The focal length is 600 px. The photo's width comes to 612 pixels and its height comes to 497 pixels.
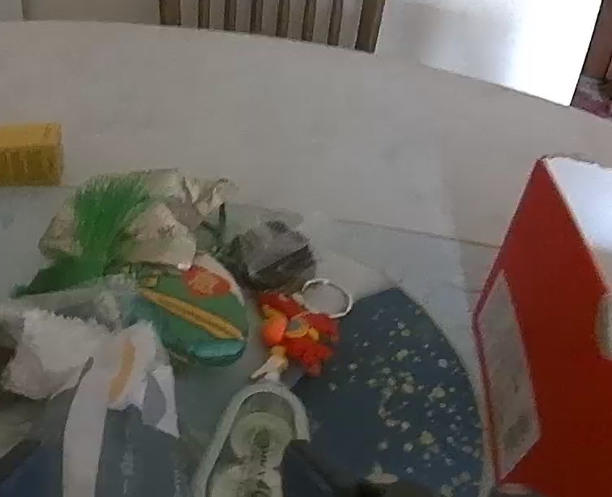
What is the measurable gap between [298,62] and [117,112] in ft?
0.650

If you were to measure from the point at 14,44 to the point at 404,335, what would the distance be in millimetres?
487

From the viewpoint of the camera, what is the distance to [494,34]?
1.265 meters

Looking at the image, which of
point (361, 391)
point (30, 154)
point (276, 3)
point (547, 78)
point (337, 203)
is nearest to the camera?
point (361, 391)

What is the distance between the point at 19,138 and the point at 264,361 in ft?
0.720

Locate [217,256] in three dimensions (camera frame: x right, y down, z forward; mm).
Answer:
(-47, 4, 316)

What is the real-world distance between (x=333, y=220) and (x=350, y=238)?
0.062 feet

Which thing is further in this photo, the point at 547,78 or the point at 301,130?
the point at 547,78

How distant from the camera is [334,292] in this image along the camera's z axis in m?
0.337

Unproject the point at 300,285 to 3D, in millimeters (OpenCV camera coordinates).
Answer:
(-3, 20, 330)

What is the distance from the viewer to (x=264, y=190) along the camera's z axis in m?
0.402

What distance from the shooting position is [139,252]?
277mm

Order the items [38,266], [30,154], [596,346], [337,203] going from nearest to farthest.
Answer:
[596,346] → [38,266] → [30,154] → [337,203]

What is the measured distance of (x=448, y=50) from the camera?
1296mm

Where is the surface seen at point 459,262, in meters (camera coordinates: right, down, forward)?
(0.099, 0.007, 0.379)

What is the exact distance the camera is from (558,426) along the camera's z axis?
0.216 m

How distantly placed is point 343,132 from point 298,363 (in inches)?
9.45

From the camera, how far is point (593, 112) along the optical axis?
258.4 cm

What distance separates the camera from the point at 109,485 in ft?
0.543

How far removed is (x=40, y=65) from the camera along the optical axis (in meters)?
0.511

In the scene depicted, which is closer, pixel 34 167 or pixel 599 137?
pixel 34 167

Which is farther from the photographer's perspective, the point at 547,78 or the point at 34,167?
the point at 547,78

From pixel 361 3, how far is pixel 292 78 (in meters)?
0.711
